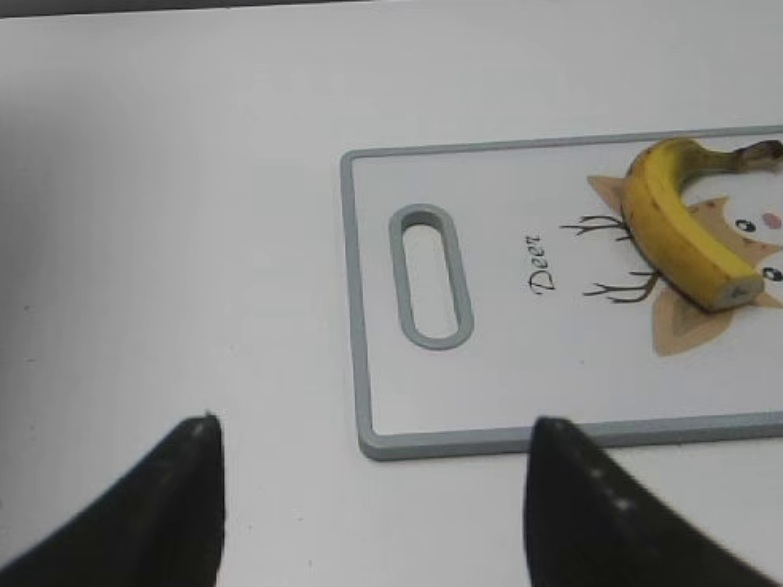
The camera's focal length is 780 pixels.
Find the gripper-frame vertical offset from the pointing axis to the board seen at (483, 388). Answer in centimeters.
down by 12.7 centimeters
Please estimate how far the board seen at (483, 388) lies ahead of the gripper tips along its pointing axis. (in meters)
0.257 meters
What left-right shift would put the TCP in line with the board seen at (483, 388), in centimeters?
right by 6.0 centimeters
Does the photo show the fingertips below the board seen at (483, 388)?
yes
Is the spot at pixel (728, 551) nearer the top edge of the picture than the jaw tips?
no
